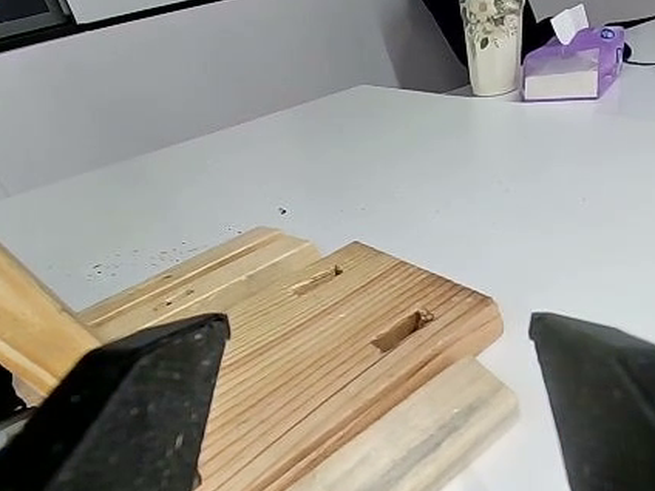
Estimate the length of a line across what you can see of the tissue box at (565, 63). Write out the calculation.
Physical span ≈ 13.3 cm
Opposite edges: (525, 65), (622, 62)
Span in the image = √((622 − 525)² + (65 − 62)²) = 97 px
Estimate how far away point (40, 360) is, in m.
0.193
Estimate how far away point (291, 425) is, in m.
0.209
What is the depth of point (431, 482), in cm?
18.7
